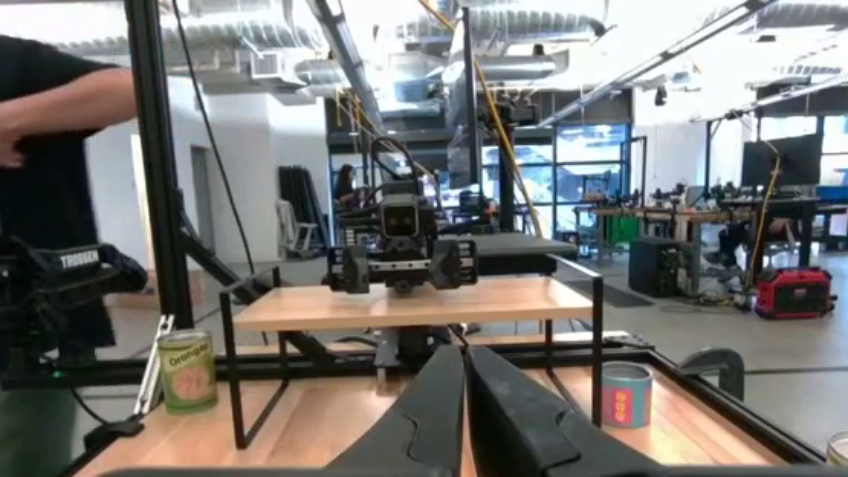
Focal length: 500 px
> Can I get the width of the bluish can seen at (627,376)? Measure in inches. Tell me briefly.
The estimated width of the bluish can seen at (627,376) is 2.0 inches.
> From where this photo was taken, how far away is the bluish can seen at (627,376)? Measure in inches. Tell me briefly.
In camera coordinates, the bluish can seen at (627,376) has a depth of 23.1 inches.
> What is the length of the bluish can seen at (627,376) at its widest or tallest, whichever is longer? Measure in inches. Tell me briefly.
At full length, the bluish can seen at (627,376) measures close to 3.0 inches.
